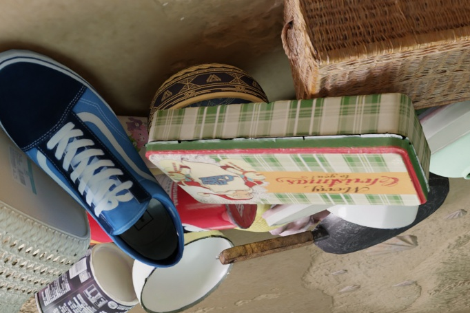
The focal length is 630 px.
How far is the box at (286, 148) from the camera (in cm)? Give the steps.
Endpoints: (145, 148), (428, 148)
True span ≈ 22.6 cm
Apparent span = 428 - 145 = 283 px
Distance from the camera = focal length × true span / apparent span = 630 × 22.6 / 283 = 50.3 cm
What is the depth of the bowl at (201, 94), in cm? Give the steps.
Endpoints: (148, 120), (265, 93)
True span ≈ 11.0 cm
Apparent span = √((265 - 148)² + (120 - 93)²) = 120 px
Distance from the camera = focal length × true span / apparent span = 630 × 11.0 / 120 = 57.8 cm
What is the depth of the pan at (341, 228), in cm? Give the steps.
Endpoints: (222, 264), (448, 184)
True span ≈ 32.5 cm
Apparent span = √((448 - 222)² + (264 - 184)²) = 240 px
Distance from the camera = focal length × true span / apparent span = 630 × 32.5 / 240 = 85.3 cm
